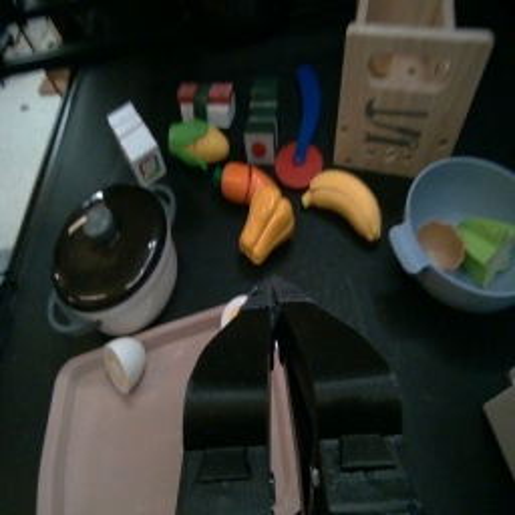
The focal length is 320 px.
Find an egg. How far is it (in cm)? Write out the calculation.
Pixel: (125, 363)
Endpoints: (105, 366), (143, 366)
Size in the image = 143 − 105 = 38 px
True size ≈ 3.6 cm
Depth = focal length × true size ÷ size in the image = 320 × 3.6 ÷ 38 = 30.3 cm
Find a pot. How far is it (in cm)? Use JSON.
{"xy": [111, 252], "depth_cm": 28.7}
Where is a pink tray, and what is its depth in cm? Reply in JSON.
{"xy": [91, 453], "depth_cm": 27.1}
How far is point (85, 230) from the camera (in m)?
0.288
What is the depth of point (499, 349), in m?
0.282
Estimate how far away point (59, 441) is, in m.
0.269
